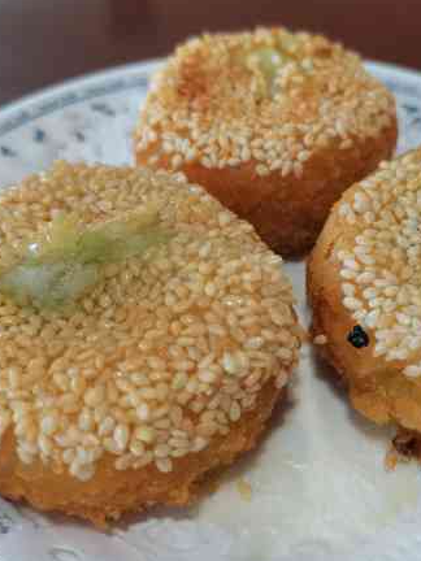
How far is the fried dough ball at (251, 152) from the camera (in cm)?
19.6
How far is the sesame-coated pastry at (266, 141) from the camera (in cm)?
19.6
